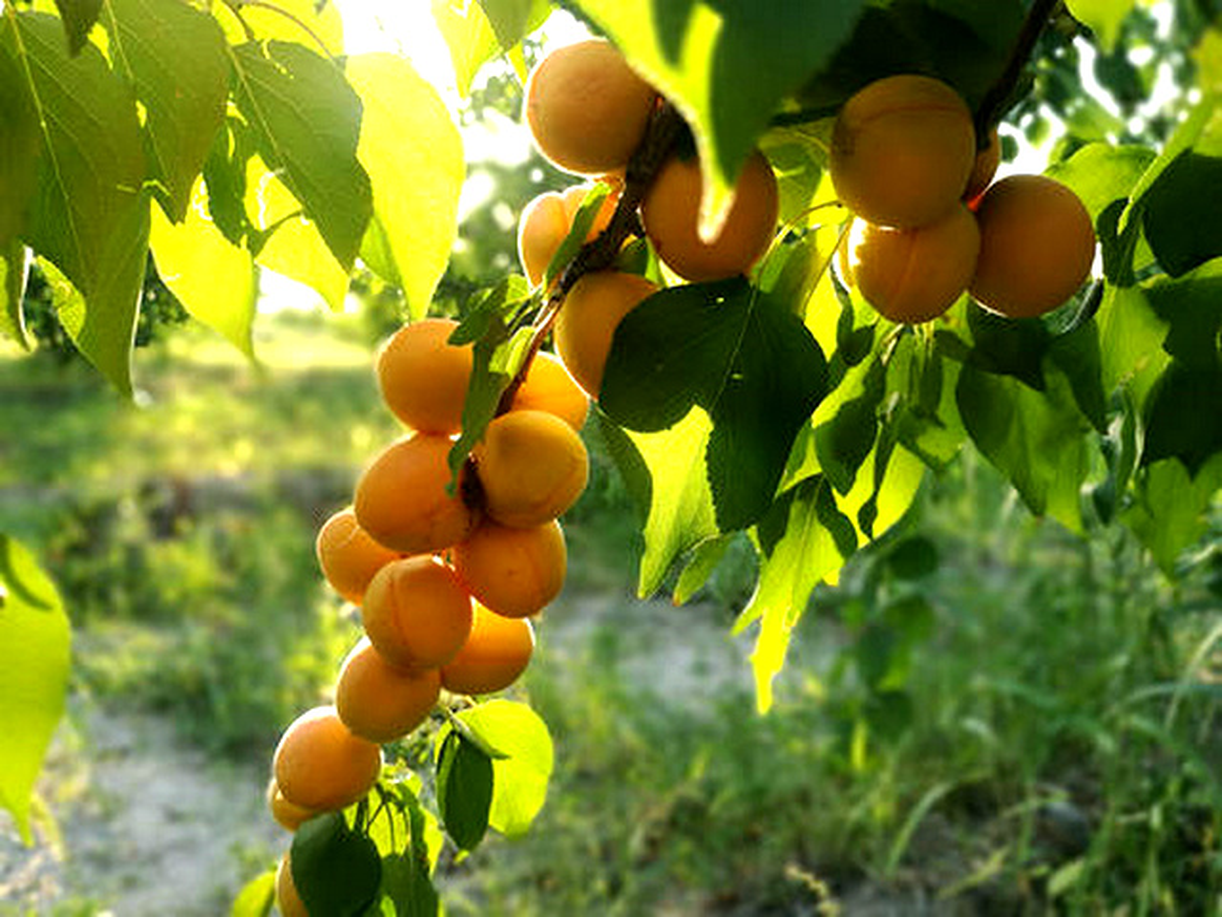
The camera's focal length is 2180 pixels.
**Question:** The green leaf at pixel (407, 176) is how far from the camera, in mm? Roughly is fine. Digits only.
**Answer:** 711

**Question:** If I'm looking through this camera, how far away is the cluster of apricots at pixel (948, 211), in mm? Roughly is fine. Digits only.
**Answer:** 621

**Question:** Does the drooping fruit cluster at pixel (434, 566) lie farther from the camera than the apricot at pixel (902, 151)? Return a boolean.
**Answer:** true

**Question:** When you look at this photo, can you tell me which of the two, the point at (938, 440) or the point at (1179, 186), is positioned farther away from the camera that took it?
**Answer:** point at (938, 440)

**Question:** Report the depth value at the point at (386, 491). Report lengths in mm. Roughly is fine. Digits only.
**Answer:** 665

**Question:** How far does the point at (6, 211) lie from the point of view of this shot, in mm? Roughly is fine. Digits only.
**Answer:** 603

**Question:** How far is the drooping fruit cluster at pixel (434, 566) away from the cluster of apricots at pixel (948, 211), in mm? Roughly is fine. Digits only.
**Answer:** 200

